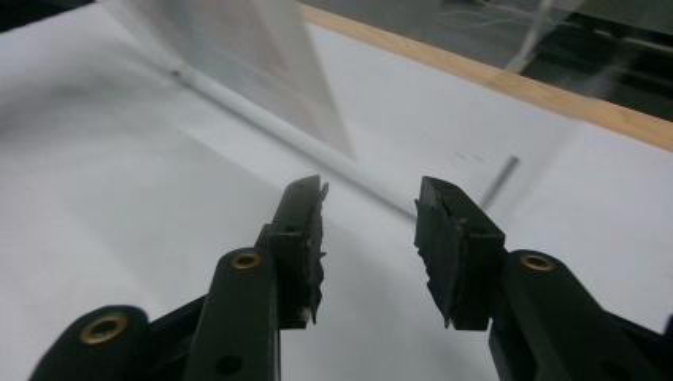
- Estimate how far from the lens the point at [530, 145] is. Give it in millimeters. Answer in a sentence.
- The photo places the point at [530, 145] at a depth of 292mm.
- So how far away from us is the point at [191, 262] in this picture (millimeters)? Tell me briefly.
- The camera is separated from the point at [191, 262] by 223mm.
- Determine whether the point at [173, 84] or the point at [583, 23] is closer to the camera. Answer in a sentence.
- Weighing the point at [173, 84] against the point at [583, 23] for camera distance, the nearer is the point at [173, 84].
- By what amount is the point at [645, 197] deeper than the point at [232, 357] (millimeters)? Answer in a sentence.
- Subtracting the depth of the point at [232, 357] from that of the point at [645, 197] gives 203mm.
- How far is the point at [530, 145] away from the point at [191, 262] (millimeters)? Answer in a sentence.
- Going straight from the point at [530, 145] to the point at [191, 262] covers 282mm.
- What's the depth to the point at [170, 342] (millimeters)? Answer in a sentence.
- Relative to the camera, the point at [170, 342] sits at a depth of 66mm.
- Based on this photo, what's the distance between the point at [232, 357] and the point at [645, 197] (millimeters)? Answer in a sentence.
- The direct distance between the point at [232, 357] and the point at [645, 197] works out to 320mm.
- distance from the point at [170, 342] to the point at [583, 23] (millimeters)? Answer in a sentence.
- Measured in 3D, the distance from the point at [170, 342] to the point at [583, 23] is 2169mm.
